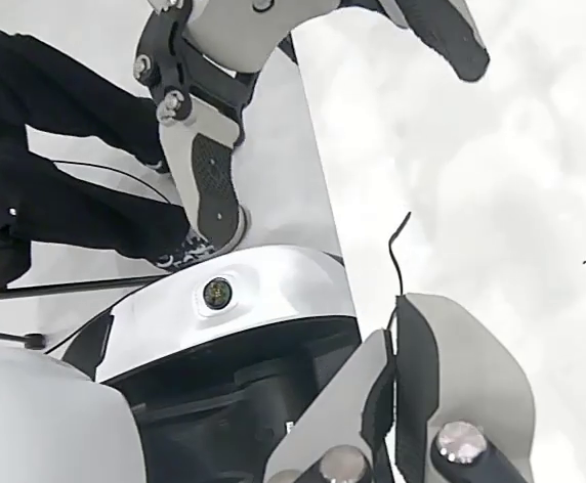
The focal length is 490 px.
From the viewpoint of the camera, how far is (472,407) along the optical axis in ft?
0.269

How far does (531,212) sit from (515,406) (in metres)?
0.243

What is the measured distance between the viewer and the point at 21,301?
1668mm

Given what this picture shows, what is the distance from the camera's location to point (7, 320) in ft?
5.527

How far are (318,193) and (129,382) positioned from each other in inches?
22.18

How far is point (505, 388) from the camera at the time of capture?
8.4 centimetres

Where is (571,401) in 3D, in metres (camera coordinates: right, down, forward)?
(0.161, 0.096, 0.256)

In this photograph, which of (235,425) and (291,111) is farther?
(291,111)

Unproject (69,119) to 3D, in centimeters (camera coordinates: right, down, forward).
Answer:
(-43.9, -23.3, 113.0)

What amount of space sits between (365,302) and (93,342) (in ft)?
2.287

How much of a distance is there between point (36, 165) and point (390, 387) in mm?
1009

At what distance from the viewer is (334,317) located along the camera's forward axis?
28.24 inches

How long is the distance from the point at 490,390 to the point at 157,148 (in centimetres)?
130.2

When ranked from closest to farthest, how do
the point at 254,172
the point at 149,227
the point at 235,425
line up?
the point at 235,425 < the point at 149,227 < the point at 254,172

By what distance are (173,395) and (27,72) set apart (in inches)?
25.91

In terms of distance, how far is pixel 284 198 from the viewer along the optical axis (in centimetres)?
121.5

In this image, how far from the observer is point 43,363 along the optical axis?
480 millimetres

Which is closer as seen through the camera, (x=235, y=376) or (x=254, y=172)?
(x=235, y=376)

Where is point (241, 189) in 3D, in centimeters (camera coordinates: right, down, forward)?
(-12.4, -11.1, 128.9)

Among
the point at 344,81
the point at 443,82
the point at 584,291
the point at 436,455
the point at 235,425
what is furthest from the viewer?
the point at 235,425

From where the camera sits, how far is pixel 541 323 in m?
0.276

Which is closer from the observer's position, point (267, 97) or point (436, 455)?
point (436, 455)

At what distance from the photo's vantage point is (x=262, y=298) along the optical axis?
73.4cm
